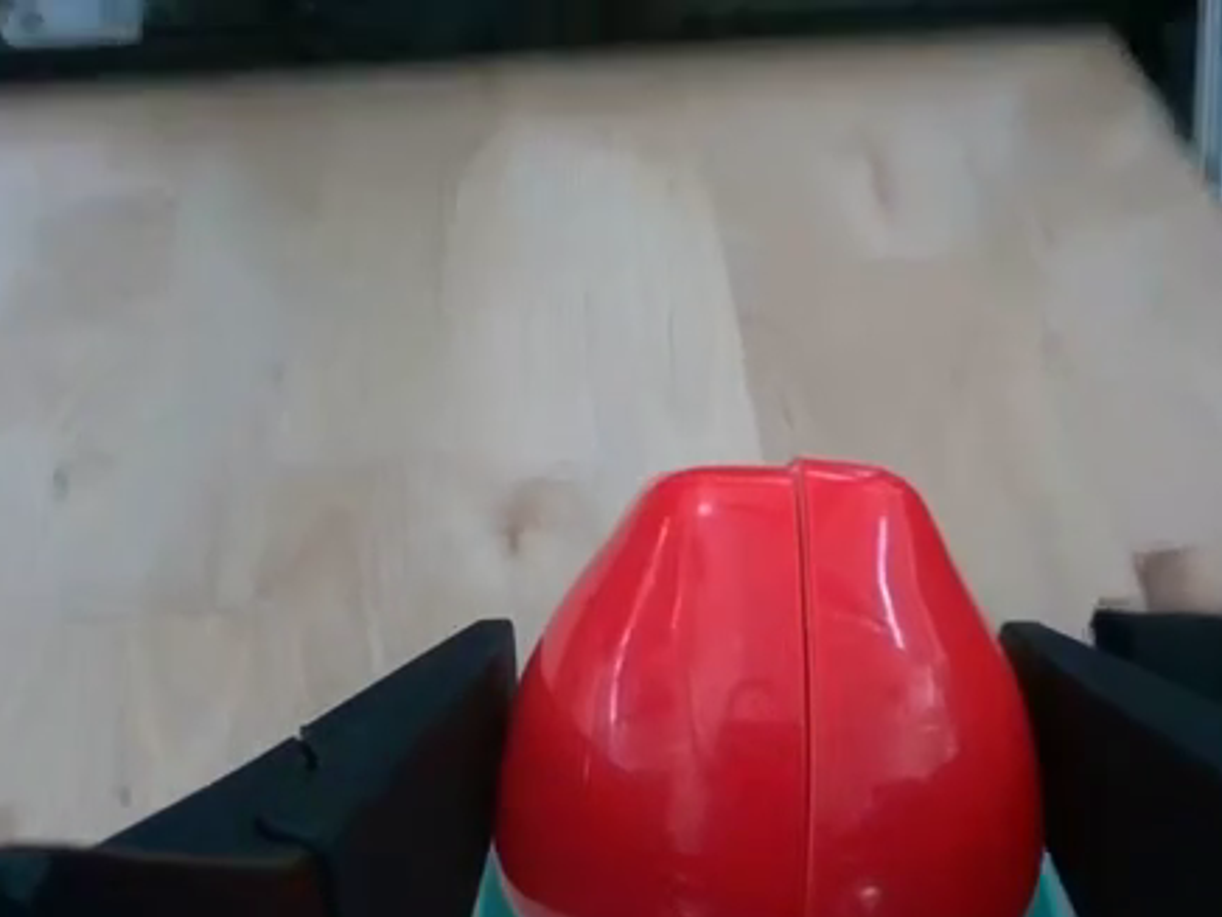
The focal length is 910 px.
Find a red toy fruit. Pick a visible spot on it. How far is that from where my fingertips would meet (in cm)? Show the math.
Where the fingertips would meet: at (772, 672), depth ≈ 11.0 cm
Red toy fruit: at (772, 839), depth ≈ 7.8 cm
Ahead = object depth − fingertip depth = 7.8 − 11.0 = -3.2 cm
Right of the fingertips ≈ -0.3 cm
Down from the fingertips ≈ 0.9 cm
Distance = √(ahead² + right² + down²) = √((-3.2)² + (-0.3)² + 0.9²) = 3.3 cm
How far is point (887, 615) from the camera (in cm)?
8.5
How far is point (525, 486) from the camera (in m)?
0.25
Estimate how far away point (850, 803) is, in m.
0.08
